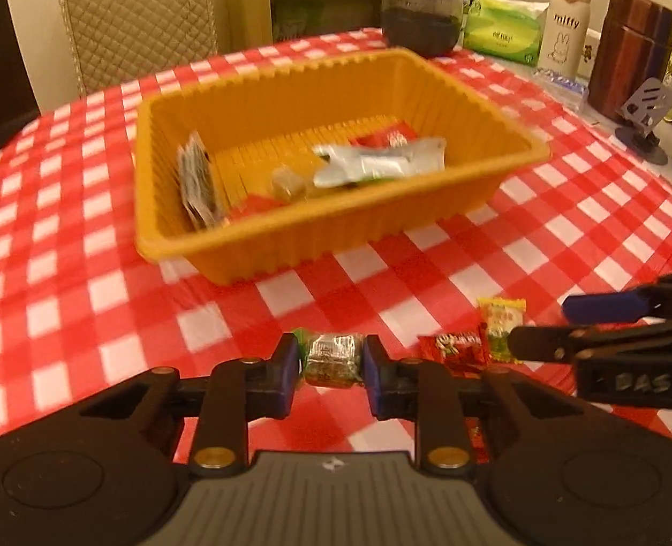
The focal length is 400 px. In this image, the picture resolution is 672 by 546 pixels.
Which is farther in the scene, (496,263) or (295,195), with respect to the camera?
(295,195)

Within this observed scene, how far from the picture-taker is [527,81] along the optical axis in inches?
18.19

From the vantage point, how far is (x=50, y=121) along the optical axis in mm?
425

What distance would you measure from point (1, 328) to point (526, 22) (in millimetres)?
791

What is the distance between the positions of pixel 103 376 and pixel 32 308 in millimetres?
92

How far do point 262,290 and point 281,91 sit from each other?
0.200 meters

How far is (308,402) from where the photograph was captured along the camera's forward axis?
0.203 m

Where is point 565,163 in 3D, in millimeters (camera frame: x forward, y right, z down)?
(353, 239, -109)

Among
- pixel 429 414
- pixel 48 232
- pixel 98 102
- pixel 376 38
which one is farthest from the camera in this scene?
pixel 376 38

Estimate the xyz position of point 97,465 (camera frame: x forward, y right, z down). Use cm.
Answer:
(5.3, -4.0, 3.3)

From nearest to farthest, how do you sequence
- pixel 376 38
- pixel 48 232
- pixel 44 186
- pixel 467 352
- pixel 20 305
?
pixel 467 352
pixel 20 305
pixel 48 232
pixel 44 186
pixel 376 38

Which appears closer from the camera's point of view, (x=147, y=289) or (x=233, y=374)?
(x=233, y=374)

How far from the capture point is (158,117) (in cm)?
30.3

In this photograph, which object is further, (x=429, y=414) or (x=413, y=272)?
(x=413, y=272)

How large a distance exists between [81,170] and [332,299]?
0.298 metres

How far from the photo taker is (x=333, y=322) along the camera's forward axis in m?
0.236

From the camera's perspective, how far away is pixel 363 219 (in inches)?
9.56

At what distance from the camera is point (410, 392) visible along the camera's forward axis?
96 mm

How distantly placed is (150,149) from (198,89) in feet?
0.329

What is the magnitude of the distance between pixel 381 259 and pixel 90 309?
20.3 centimetres

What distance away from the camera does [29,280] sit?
0.245 metres

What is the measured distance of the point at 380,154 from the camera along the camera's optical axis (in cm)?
29.8

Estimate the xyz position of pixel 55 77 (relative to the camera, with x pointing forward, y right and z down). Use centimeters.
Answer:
(96.6, -93.9, -63.1)
